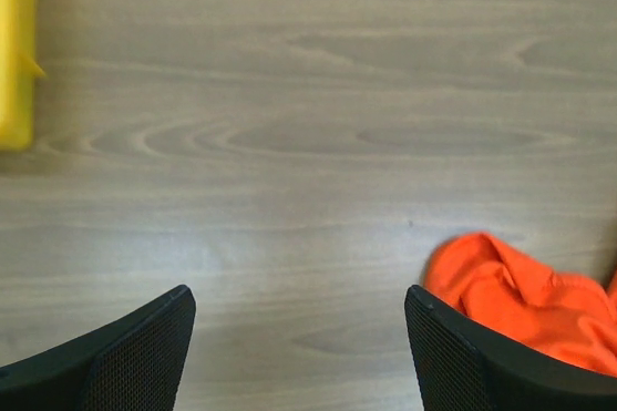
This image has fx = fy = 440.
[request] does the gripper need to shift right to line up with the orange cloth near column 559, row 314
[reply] yes
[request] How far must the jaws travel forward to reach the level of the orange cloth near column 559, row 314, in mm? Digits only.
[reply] 73
